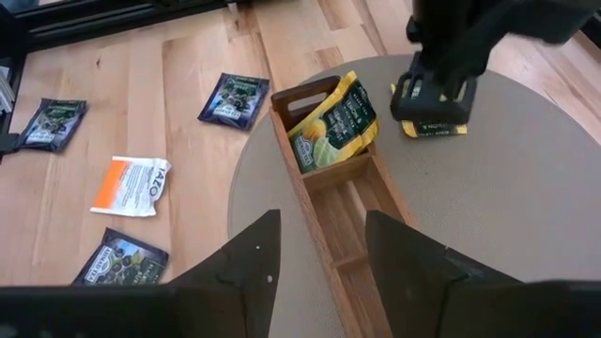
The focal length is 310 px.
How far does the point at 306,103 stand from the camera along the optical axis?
1.006 ft

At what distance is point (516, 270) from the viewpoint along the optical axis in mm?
260

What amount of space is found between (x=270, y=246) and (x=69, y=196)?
0.348 metres

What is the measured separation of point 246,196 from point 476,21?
0.244 m

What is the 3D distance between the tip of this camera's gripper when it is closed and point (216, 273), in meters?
0.055

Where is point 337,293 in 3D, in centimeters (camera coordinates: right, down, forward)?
(2.9, 8.9, 22.1)

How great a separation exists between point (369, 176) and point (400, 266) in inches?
8.30

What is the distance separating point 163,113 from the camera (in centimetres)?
37.0

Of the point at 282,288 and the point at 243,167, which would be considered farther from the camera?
the point at 243,167

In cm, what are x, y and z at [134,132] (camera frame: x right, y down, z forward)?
(-19.4, -4.5, 36.1)

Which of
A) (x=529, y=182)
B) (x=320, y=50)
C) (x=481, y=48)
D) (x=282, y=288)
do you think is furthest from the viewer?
(x=320, y=50)

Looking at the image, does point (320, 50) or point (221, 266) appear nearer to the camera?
point (221, 266)

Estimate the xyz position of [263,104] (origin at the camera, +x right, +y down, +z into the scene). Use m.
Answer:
(-0.041, -0.079, 0.363)

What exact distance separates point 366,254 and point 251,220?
11.9 cm

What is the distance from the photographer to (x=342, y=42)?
0.400 m

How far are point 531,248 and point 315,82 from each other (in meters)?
0.246

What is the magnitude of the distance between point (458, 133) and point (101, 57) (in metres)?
0.475

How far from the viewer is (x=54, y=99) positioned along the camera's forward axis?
0.391m

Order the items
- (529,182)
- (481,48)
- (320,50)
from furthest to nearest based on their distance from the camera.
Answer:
(320,50) → (529,182) → (481,48)

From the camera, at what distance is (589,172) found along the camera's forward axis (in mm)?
294

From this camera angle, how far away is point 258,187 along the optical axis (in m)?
0.315

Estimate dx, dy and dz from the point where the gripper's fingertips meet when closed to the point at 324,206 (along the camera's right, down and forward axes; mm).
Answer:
(15, 16, 185)

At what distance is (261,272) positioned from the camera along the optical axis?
0.069 meters

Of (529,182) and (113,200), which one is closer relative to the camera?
(529,182)

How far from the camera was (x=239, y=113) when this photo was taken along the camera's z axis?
1.161ft

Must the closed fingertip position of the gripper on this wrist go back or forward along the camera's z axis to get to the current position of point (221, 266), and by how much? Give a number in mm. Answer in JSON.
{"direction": "back", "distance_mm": 45}

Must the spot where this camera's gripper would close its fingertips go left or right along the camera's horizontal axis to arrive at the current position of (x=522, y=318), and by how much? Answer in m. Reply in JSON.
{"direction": "right", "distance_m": 0.021}
